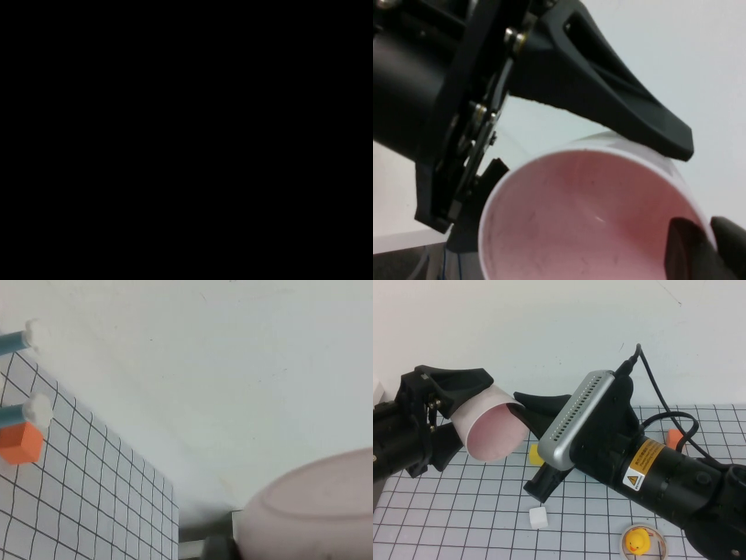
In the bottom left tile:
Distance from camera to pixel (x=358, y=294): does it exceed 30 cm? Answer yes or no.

Yes.

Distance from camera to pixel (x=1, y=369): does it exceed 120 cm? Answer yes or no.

No.

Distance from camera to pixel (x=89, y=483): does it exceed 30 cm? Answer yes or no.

Yes.

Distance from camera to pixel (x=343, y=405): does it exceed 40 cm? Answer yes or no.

Yes.

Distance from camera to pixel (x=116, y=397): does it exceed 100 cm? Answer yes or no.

No.

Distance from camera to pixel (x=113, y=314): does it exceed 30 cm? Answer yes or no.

Yes.

